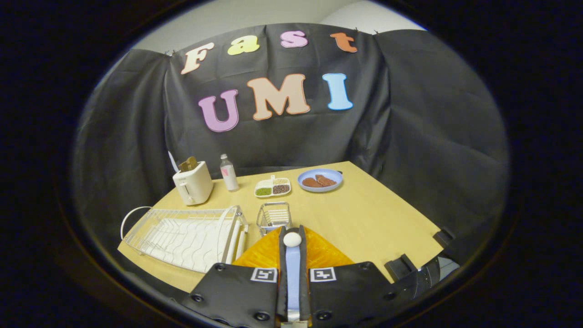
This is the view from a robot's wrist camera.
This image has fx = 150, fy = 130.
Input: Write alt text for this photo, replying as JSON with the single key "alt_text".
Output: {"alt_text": "Fisheye view over a gripper facing a light wooden table with a dish rack, a toaster, a bottle and dishes of food, in front of a black curtain with colourful letters reading Fast UMI."}
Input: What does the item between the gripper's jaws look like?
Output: Slim, pale blue, rounded whitish end
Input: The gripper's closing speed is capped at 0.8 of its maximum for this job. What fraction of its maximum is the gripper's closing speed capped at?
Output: The gripper's closing speed is capped at 0.8 of its maximum.
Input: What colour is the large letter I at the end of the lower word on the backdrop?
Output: Light blue
Input: Camera distance of the spot at (324, 253)?
Output: about 8.9 centimetres
